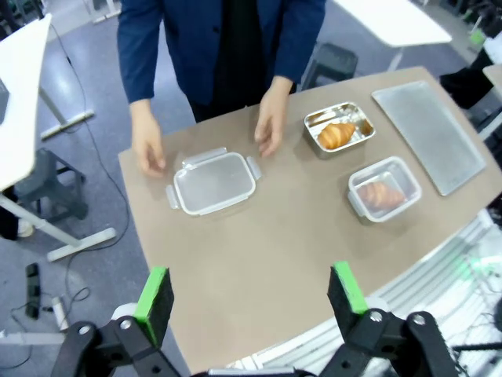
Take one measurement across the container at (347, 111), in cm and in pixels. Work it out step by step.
True span ≈ 12.3 cm
Edges: (327, 108), (346, 148)
Span in pixels = √((346 - 327)² + (148 - 108)²) = 44 px
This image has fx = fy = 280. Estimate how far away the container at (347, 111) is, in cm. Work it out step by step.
Depth = focal length × true span / span in pixels = 280 × 12.3 / 44 = 78.3 cm
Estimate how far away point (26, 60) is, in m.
0.94
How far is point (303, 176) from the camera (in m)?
0.72
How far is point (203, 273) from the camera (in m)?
0.61
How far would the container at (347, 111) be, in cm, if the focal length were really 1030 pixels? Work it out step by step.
Depth = focal length × true span / span in pixels = 1030 × 12.3 / 44 = 287.9 cm
